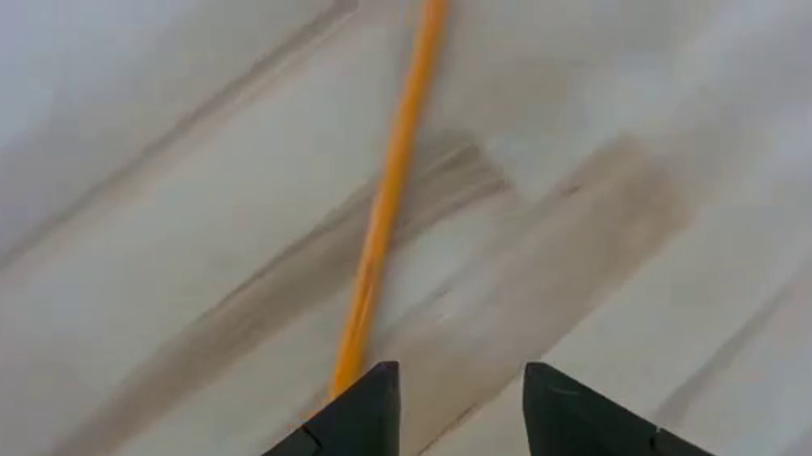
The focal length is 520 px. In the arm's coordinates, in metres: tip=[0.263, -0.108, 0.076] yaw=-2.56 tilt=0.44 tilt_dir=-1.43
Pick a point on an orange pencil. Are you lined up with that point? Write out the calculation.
Orange pencil: pixel (360, 304)
Where the gripper would land: (405, 360)
Error right in the picture ≈ -0.016 m
Error up in the picture ≈ 0.019 m
Picture right, in the arm's axes = (cos(yaw), sin(yaw)) = (cos(-2.56), sin(-2.56)) = (-0.836, -0.549)
Picture up, in the arm's axes = (-sin(yaw), cos(yaw)) = (0.549, -0.836)
Move = error right · picture right + error up · picture up = -0.016 · (-0.836, -0.549) + 0.019 · (0.549, -0.836) = (0.024, -0.007) m
Target = tip + move = (0.263, -0.108) + (0.024, -0.007) = (0.287, -0.115) m
Length of the move = √(0.024² + (-0.007)²) = 0.025 m
Lined up (within 0.02 m)? 0.025 ≥ 0.02, so no
